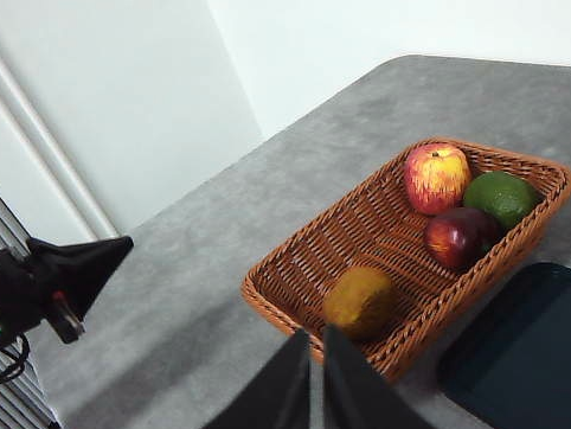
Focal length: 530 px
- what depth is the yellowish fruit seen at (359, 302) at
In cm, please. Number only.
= 46.0
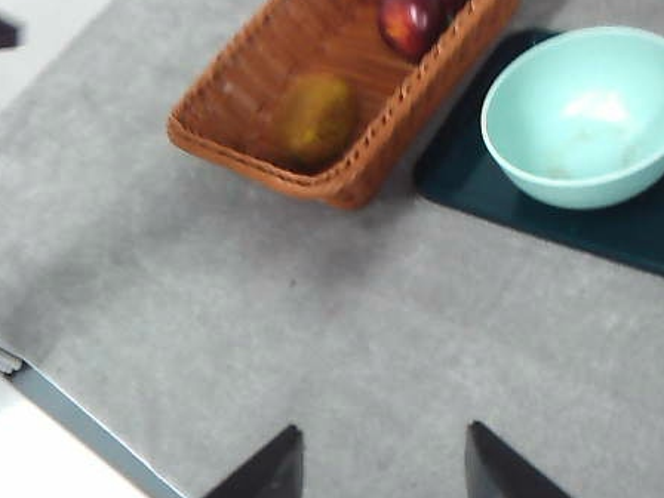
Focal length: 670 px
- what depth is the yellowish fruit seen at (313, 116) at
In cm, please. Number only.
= 49.1
